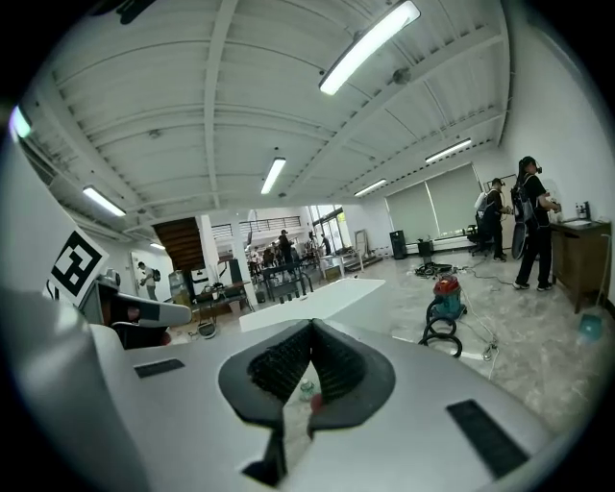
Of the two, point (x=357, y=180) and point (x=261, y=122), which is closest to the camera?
point (x=261, y=122)

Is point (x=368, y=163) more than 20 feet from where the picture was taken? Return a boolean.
false

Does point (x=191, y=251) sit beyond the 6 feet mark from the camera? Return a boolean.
true

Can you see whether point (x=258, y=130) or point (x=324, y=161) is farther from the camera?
point (x=324, y=161)

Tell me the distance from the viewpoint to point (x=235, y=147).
6.4 feet

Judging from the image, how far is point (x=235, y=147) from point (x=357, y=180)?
11.9 feet

